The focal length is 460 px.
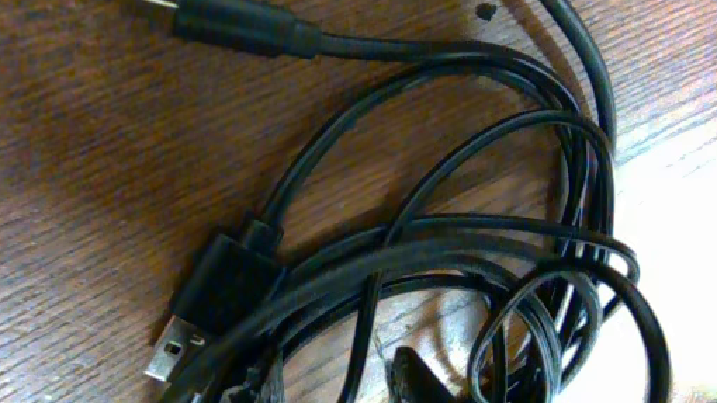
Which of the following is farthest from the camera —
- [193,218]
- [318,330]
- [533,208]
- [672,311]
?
[672,311]

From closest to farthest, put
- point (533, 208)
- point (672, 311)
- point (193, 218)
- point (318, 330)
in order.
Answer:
1. point (193, 218)
2. point (318, 330)
3. point (533, 208)
4. point (672, 311)

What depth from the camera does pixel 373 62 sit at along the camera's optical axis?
8.8 cm

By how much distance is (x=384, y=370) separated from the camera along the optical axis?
12.1 centimetres

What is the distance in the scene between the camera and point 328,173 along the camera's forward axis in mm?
91

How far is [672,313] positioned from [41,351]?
0.797 feet

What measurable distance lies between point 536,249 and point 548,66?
4.6cm

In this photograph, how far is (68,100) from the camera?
6.5 centimetres

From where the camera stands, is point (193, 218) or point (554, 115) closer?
point (193, 218)

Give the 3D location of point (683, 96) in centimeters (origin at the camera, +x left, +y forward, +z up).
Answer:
(-10.4, 14.8, 3.4)

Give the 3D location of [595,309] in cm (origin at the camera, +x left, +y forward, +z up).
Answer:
(-6.9, 13.4, -3.1)

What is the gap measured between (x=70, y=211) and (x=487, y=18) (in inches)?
3.43

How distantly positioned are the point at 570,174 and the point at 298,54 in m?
0.09

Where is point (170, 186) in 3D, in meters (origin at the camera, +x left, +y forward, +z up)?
(0.032, 0.076, 0.003)

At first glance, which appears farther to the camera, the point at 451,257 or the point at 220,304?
the point at 451,257

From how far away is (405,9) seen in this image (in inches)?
3.43

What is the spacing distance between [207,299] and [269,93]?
1.56 inches

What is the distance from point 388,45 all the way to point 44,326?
7.8cm

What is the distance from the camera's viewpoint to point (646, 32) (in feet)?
0.42

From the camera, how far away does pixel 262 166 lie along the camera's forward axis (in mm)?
84

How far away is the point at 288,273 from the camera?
0.09 m

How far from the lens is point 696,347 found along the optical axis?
24.9cm

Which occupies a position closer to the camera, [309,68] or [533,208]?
[309,68]
